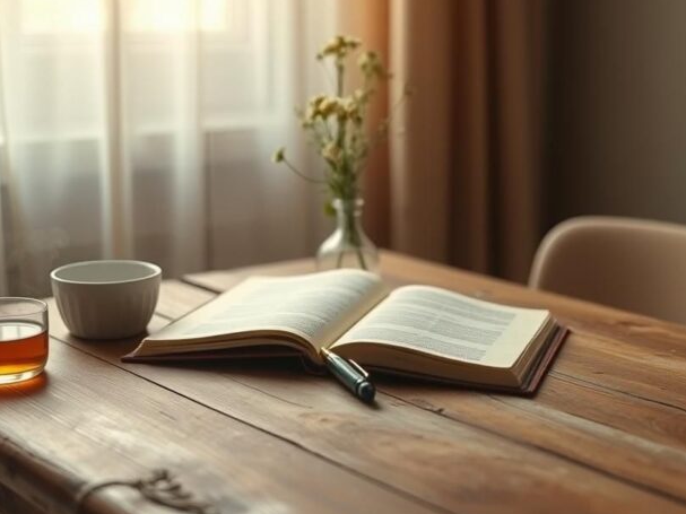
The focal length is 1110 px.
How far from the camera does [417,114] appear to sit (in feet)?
8.04

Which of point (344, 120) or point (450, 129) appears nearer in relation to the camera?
point (344, 120)

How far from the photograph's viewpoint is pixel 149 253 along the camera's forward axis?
2243mm

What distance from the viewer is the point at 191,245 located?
2.26 m

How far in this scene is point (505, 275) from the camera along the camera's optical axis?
8.70 ft

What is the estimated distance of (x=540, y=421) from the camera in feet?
3.44

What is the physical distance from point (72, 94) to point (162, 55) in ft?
0.67

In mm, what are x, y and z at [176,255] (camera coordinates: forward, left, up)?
(2248, 336, 2)

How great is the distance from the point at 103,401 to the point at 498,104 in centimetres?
168

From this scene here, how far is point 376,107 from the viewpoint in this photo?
8.10 feet

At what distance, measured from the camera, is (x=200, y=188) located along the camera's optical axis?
2.25 m

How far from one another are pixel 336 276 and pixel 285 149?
38.2 inches

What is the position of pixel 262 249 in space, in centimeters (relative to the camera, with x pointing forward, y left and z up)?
(240, 17, 2)

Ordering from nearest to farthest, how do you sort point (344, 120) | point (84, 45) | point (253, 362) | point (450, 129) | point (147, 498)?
1. point (147, 498)
2. point (253, 362)
3. point (344, 120)
4. point (84, 45)
5. point (450, 129)

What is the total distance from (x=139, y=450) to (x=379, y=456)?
21 cm

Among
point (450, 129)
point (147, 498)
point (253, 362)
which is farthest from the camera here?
point (450, 129)

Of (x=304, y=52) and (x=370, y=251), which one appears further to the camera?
(x=304, y=52)

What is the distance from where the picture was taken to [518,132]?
8.41 ft

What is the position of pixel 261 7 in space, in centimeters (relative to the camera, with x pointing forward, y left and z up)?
(229, 17, 52)

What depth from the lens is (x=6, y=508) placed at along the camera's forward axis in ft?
3.27

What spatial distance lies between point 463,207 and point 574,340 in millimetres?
1271

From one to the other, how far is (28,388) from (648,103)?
183 centimetres

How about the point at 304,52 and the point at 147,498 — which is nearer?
the point at 147,498
